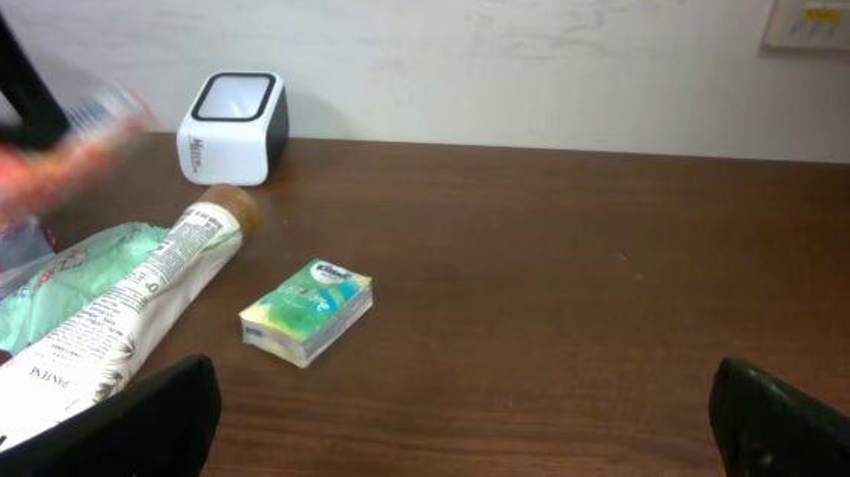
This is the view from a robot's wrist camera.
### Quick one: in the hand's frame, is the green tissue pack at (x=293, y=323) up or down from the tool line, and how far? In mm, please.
down by 123

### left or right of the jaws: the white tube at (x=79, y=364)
left

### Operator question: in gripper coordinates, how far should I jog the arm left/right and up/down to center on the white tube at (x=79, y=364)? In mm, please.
left by 209 and down by 119

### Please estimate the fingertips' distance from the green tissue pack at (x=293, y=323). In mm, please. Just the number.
236

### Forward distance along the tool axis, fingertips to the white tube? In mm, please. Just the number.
131

